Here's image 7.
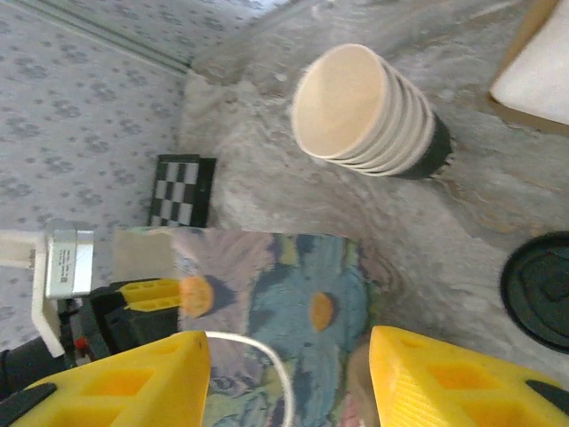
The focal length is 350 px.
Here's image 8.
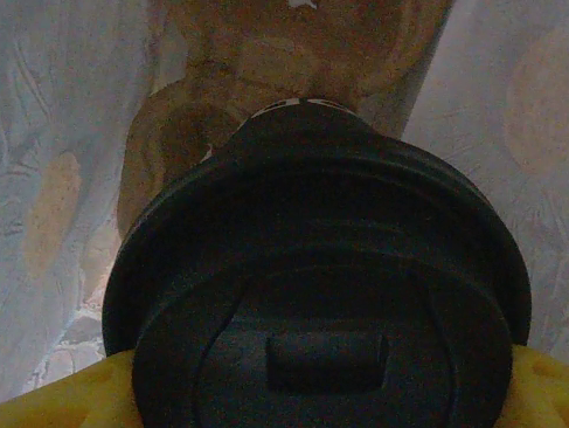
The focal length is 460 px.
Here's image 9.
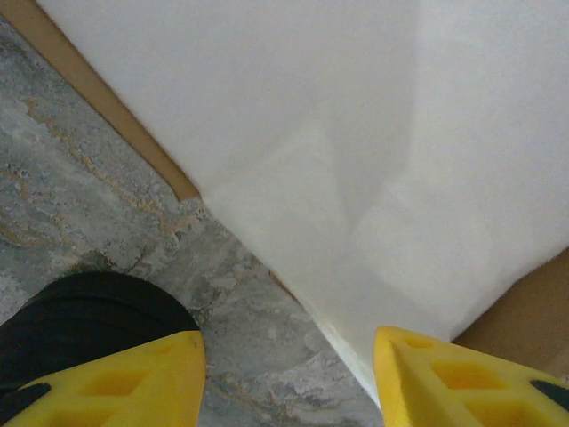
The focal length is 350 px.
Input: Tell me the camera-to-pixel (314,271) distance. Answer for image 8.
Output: 6.6 cm
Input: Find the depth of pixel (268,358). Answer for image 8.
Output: 7.3 cm
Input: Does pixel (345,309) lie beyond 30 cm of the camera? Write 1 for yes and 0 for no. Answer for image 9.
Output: 0
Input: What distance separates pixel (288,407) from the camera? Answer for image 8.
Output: 7.7 cm
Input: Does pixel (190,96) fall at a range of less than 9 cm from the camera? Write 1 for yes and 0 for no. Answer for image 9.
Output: 0
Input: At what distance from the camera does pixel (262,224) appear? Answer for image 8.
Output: 7.1 cm
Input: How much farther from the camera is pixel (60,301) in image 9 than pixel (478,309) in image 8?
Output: 6.9 cm
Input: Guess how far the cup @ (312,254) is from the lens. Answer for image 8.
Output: 6.4 cm
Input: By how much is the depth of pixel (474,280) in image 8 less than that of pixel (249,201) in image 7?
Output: 54.1 cm
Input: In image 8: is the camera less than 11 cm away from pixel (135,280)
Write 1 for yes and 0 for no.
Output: 1
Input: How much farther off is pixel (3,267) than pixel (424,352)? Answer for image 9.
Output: 8.0 cm
